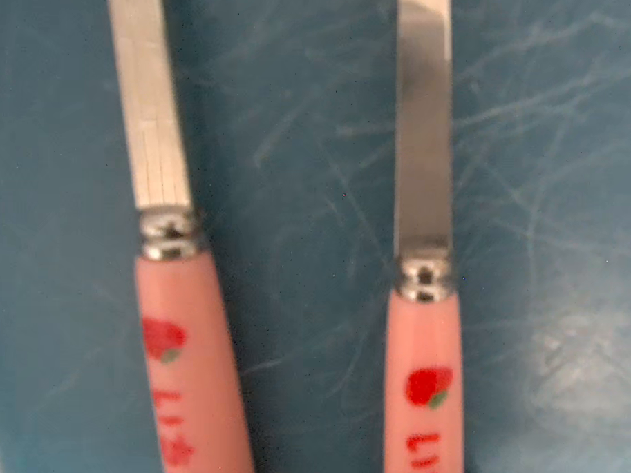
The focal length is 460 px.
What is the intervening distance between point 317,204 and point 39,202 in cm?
4.4

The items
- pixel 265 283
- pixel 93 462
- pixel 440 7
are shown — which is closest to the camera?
pixel 440 7

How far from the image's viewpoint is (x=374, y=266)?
77mm

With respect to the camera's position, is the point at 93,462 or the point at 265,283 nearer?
the point at 265,283

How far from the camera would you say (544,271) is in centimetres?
7.0

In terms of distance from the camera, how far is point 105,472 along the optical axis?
10.4 cm

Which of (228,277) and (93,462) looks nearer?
(228,277)

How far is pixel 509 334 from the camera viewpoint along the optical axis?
2.98 inches

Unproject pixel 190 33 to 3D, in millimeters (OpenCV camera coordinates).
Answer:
(-16, -26, 72)

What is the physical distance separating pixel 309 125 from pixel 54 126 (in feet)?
0.124

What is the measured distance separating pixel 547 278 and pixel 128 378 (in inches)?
3.04

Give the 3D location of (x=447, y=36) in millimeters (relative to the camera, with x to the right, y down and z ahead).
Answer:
(18, -25, 61)

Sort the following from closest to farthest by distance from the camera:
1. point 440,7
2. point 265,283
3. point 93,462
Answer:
point 440,7 < point 265,283 < point 93,462

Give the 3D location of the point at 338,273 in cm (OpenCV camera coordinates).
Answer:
(0.4, 0.6, 7.9)

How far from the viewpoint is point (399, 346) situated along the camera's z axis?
0.068 meters

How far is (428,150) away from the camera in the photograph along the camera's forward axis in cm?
6.5

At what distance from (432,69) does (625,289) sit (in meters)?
0.046

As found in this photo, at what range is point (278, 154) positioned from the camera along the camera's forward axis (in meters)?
0.074

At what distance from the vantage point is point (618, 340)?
71 mm

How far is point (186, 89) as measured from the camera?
2.93 inches

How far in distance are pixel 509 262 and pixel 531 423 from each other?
0.032 m

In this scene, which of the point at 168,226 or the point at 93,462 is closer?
the point at 168,226
